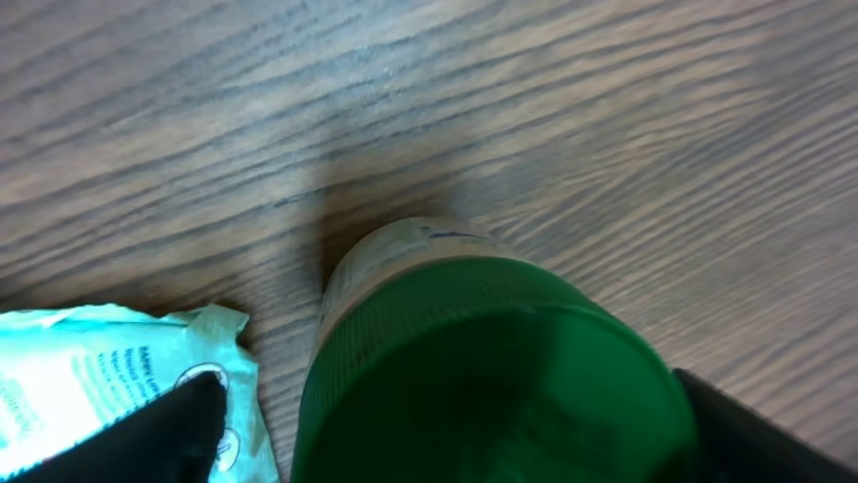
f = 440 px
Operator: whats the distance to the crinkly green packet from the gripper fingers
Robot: Approx. 0.081 metres.
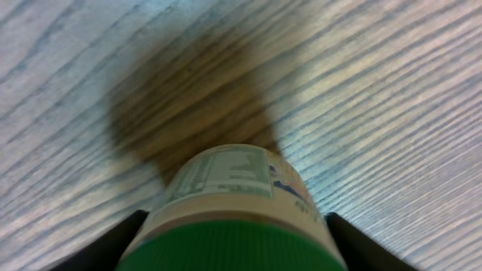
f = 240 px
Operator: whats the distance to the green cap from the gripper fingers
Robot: Approx. 0.040 metres.
